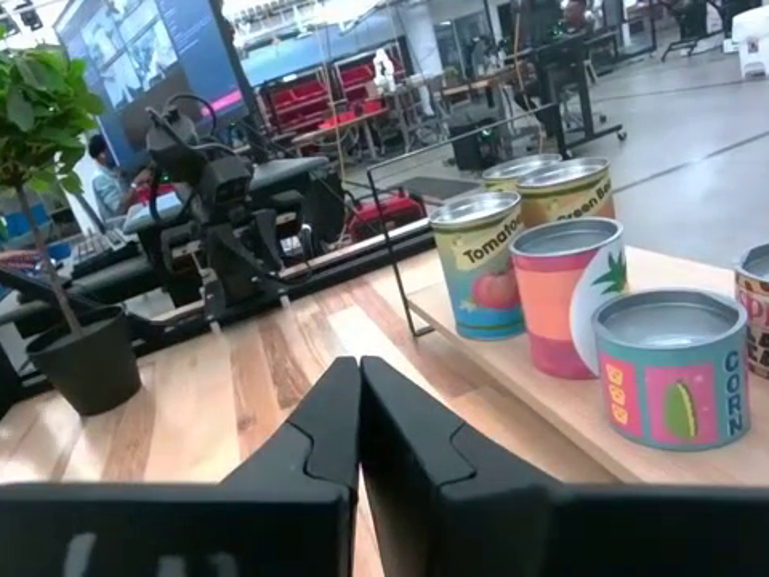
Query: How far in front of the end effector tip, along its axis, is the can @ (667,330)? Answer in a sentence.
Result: I'd say 13.8 cm.
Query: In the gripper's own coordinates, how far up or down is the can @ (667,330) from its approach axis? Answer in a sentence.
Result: The up/down move of the end effector in its own frame that lines it up with the can @ (667,330) is 5.1 cm down.
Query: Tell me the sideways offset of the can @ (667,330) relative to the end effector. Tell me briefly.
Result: For the can @ (667,330): 16.6 cm to the right.
